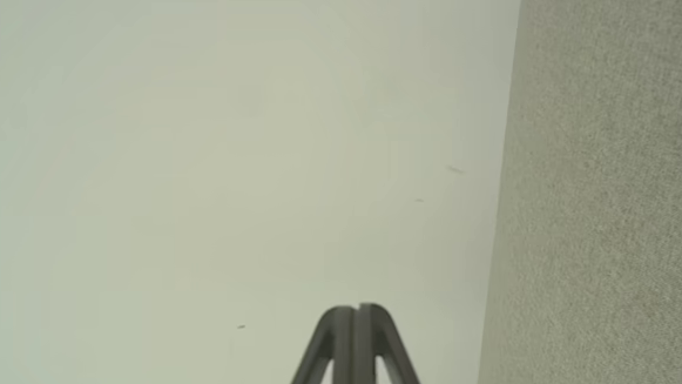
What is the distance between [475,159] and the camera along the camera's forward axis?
0.561 metres

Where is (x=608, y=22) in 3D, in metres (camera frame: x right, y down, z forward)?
(0.113, -0.071, 0.254)

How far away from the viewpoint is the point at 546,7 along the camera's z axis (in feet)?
1.105

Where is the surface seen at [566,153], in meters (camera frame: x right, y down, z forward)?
(0.112, -0.019, 0.291)

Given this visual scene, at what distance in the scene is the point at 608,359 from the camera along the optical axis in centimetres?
23.2

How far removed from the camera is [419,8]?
0.537 metres

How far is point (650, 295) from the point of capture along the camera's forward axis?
0.205 m

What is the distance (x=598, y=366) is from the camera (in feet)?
0.788

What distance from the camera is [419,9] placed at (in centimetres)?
53.8

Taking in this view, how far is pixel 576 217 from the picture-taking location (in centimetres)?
27.3

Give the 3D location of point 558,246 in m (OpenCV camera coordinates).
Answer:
(0.113, 0.027, 0.295)

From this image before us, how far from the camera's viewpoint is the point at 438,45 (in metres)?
0.542
